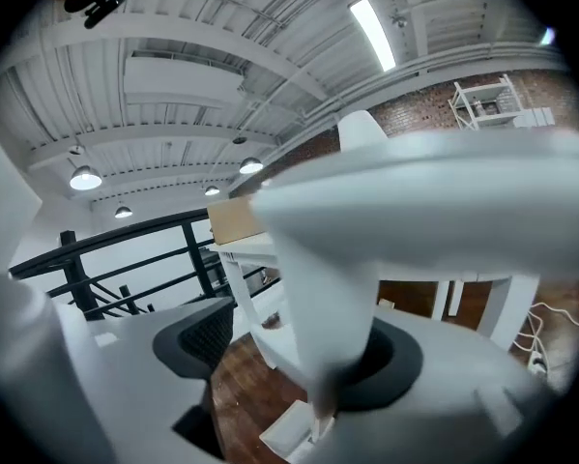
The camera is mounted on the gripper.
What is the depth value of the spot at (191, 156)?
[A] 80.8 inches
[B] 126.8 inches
B
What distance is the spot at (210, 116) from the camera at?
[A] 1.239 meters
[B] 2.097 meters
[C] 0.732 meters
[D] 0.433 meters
B
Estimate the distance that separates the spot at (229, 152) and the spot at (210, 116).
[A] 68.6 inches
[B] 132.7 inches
A
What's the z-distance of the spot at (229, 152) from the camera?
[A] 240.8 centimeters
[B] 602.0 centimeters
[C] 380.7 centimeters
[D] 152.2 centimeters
C
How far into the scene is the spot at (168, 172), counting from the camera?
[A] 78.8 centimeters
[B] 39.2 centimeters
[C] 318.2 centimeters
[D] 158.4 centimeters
C
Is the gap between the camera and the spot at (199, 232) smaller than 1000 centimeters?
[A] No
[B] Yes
B
